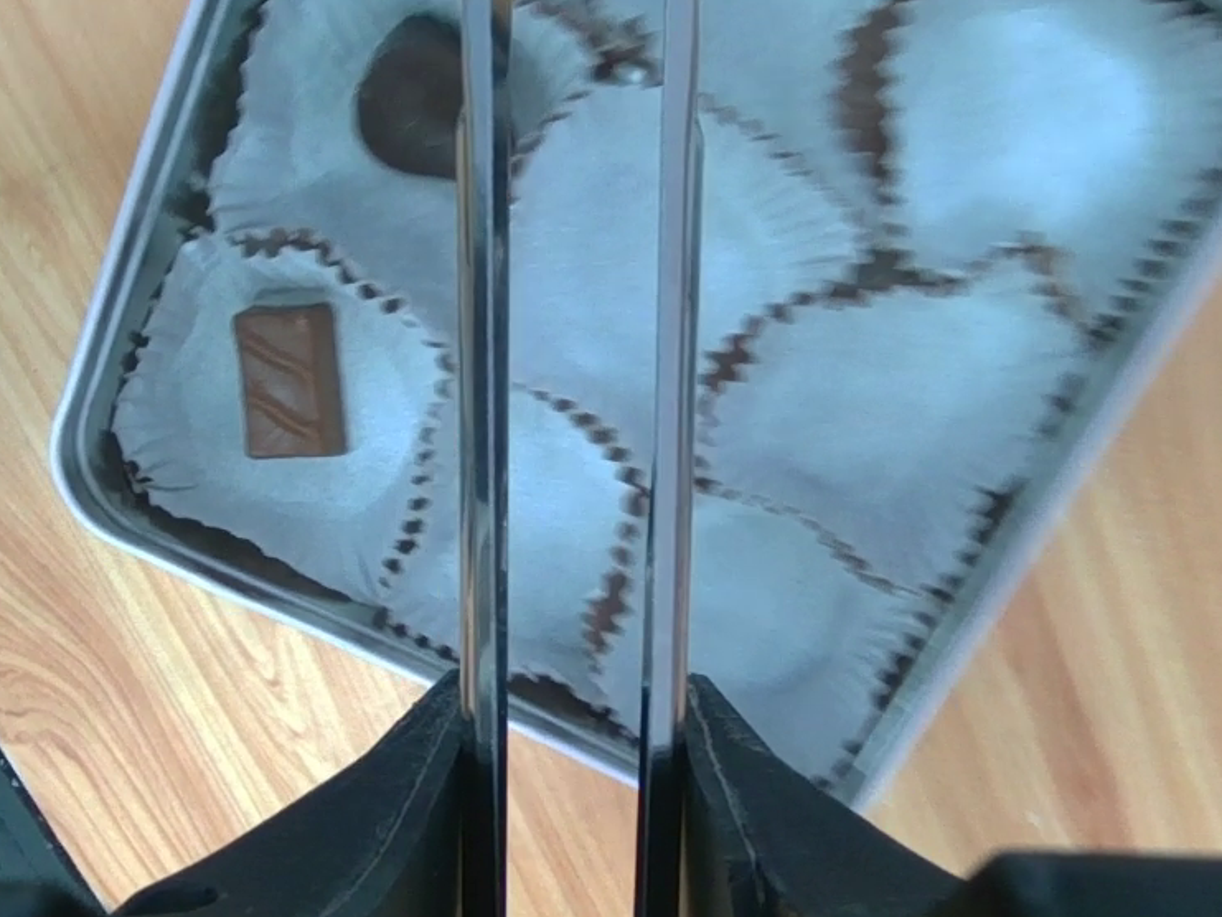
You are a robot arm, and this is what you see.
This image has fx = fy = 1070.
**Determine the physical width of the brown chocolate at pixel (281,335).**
0.021 metres

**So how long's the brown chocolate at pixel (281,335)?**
0.033 metres

